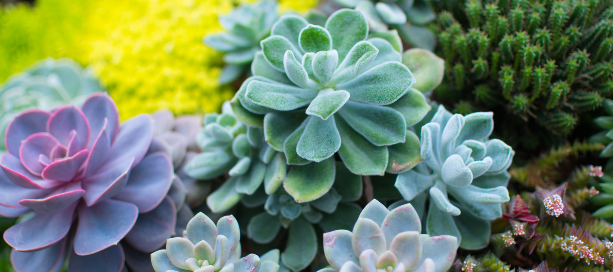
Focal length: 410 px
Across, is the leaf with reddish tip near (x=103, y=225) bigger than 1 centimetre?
Yes

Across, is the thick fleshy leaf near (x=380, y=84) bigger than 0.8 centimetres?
Yes

